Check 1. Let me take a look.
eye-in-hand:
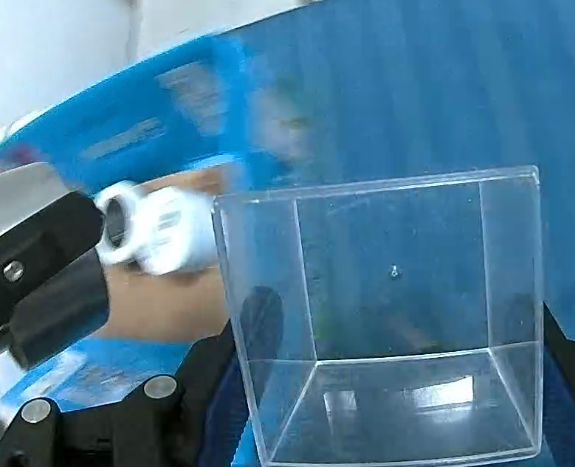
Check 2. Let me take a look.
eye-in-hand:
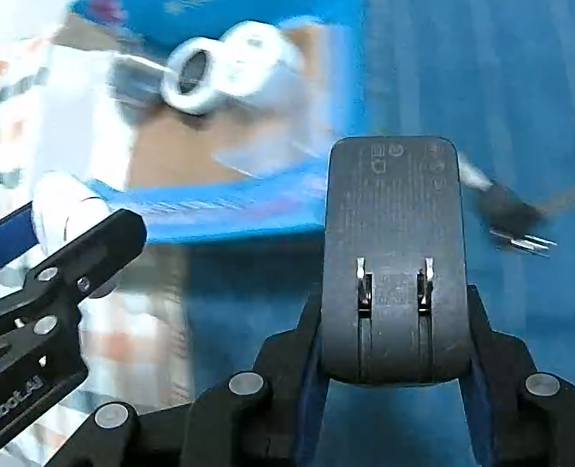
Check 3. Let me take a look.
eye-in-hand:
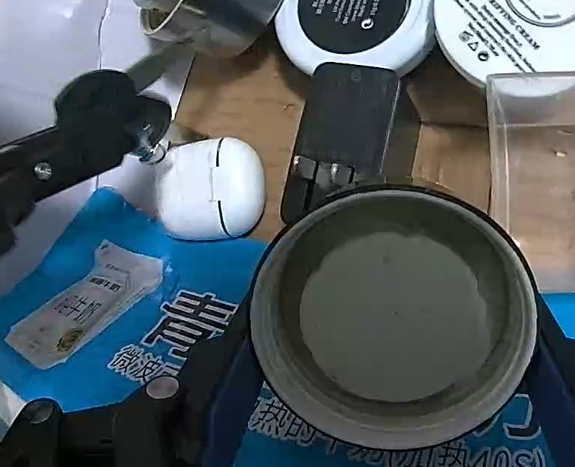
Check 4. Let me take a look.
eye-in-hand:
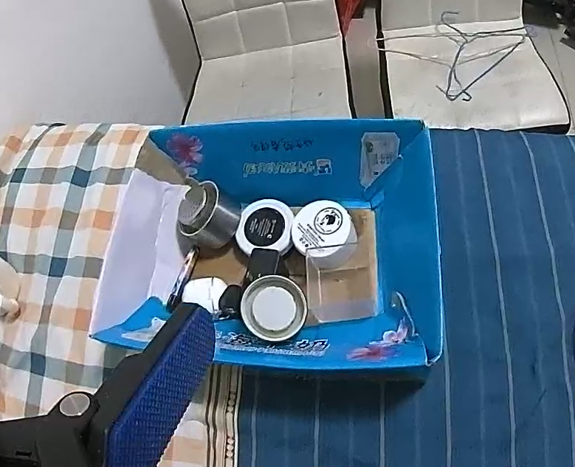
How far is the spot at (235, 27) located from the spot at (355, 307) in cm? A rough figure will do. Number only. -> 88
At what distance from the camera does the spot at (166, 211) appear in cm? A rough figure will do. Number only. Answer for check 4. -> 54
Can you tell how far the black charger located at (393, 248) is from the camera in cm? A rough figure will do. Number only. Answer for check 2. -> 10
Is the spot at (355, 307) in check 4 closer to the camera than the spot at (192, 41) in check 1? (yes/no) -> no
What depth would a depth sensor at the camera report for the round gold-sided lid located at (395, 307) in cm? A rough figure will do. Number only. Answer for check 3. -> 10
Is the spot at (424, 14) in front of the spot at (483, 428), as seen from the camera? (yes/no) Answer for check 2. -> no
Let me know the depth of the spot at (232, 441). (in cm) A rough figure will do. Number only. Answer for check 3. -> 9
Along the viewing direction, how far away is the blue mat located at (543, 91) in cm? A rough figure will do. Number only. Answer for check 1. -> 25
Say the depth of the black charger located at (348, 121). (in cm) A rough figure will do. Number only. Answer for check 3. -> 14
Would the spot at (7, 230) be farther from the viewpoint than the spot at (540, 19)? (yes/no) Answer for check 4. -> no
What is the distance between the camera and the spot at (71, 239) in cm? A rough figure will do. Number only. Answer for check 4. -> 60
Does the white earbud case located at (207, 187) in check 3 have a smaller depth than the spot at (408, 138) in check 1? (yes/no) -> yes
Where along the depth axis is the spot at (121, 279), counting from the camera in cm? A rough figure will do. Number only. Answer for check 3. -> 20
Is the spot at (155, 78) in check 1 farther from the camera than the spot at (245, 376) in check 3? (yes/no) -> yes
